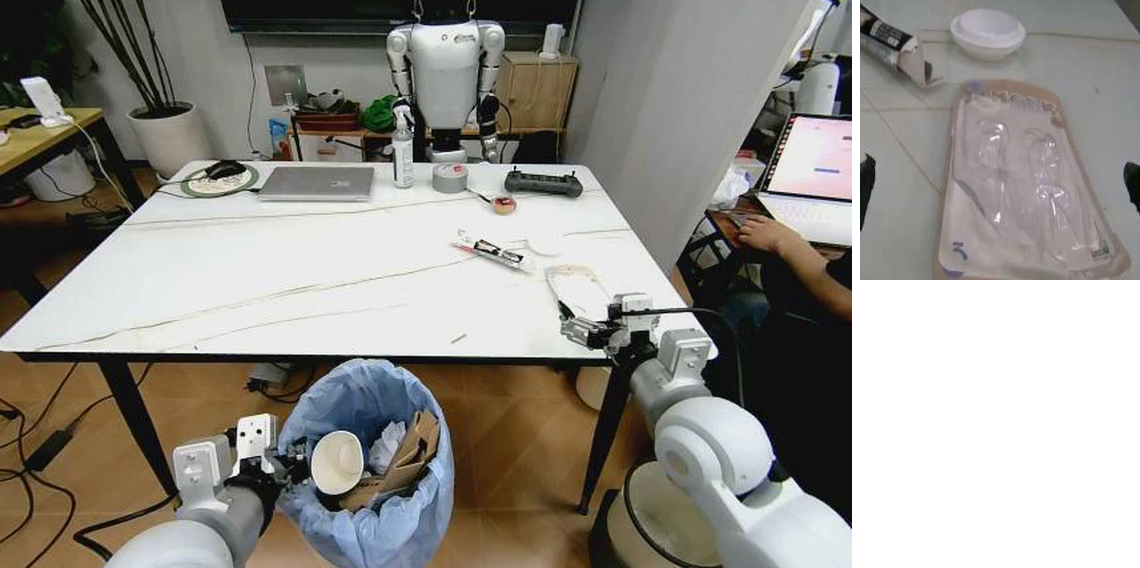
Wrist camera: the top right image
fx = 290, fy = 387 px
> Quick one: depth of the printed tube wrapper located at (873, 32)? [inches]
11.8 in
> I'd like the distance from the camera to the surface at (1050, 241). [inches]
7.6 in
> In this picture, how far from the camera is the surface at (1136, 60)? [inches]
16.2 in
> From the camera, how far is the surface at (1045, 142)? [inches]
10.3 in
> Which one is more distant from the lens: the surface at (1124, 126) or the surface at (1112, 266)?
The surface at (1124, 126)
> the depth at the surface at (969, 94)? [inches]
11.5 in
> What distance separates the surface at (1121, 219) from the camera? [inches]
8.6 in
